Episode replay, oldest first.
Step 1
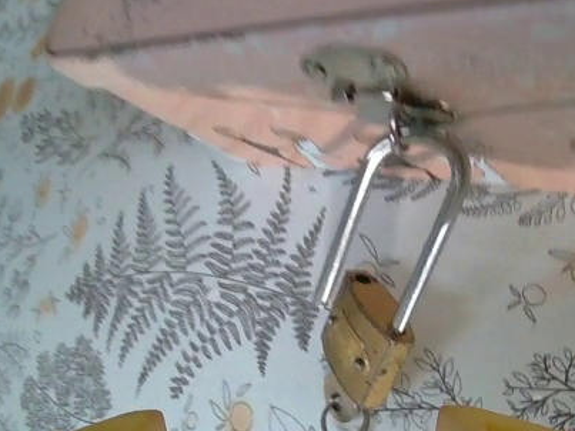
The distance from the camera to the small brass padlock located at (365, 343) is 14.9 centimeters.
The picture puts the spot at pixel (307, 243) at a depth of 19.7 centimeters.
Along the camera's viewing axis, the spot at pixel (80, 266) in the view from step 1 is 28.5 centimeters out.
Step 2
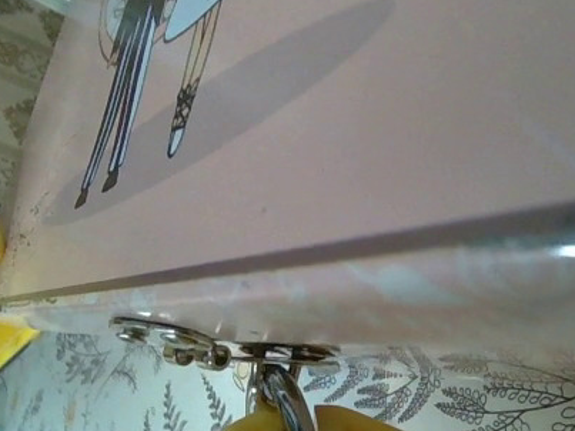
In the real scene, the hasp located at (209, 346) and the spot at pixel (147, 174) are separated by 2.8 centimeters, point to point.
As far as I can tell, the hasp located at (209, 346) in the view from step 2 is 8.8 centimeters from the camera.
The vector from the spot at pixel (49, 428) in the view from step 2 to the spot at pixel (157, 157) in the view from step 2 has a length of 31.9 centimeters.
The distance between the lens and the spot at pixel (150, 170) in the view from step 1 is 27.1 centimeters.
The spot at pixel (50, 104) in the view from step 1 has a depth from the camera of 36.8 centimeters.
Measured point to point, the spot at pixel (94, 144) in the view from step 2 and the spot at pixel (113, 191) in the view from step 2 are 2.4 centimeters apart.
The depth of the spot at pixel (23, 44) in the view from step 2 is 68.9 centimeters.
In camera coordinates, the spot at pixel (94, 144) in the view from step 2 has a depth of 11.4 centimeters.
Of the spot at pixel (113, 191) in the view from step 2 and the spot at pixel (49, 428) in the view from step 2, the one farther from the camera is the spot at pixel (49, 428) in the view from step 2.
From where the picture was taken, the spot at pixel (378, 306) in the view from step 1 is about 15.2 centimeters away.
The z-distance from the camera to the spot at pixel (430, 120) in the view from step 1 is 11.5 centimeters.
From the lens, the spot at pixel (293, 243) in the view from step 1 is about 20.1 centimeters away.
